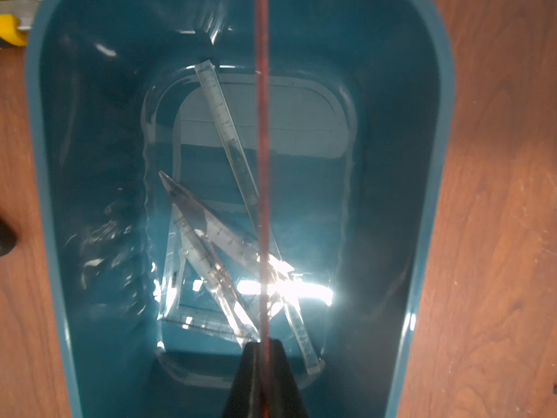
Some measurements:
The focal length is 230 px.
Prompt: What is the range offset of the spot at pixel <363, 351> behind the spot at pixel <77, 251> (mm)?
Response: 31 millimetres.

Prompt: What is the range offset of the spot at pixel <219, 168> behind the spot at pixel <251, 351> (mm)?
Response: 77 millimetres.

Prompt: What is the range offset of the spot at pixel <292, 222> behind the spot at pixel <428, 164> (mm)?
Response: 70 millimetres.

